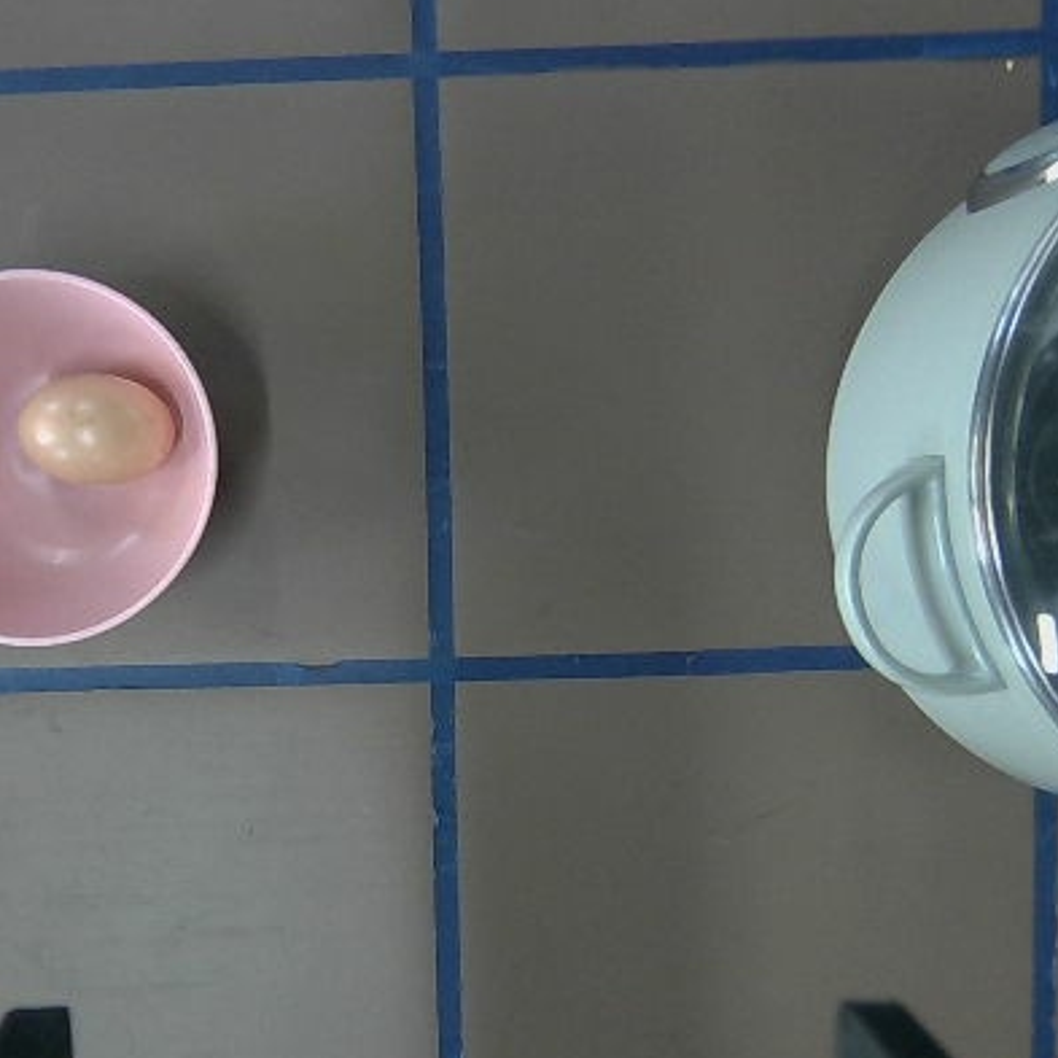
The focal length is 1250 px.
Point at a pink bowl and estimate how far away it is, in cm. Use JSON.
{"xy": [14, 555], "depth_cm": 49.4}
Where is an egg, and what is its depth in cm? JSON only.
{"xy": [87, 426], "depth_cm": 46.0}
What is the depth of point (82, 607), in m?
0.467
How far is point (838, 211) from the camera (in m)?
0.486
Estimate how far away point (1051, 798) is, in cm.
49.6
